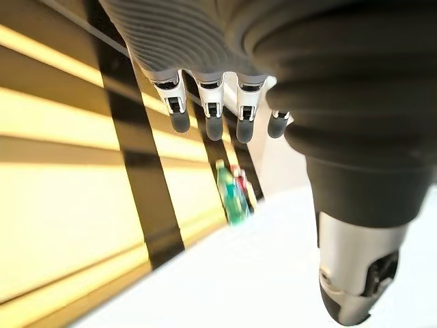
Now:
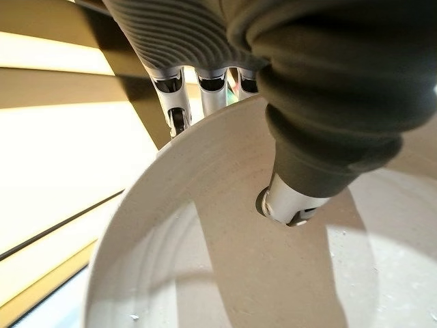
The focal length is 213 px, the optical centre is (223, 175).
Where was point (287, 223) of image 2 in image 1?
on the gripper
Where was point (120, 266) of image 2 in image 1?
out of view
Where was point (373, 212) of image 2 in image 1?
out of view
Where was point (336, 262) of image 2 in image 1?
out of view
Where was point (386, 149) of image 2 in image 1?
on the gripper
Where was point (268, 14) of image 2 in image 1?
on the gripper
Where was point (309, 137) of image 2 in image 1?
on the gripper
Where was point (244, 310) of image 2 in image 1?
out of view
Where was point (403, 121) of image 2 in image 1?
on the gripper
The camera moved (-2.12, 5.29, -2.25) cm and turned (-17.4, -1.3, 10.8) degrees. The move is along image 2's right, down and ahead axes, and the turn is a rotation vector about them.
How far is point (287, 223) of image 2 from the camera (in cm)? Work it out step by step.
Match in image 1: it moves with the camera, so can't triangulate
Estimated depth ≈ 10.6 cm
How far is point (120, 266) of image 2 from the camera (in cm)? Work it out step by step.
Match in image 1: out of view, so can't triangulate
Estimated depth ≈ 12.1 cm
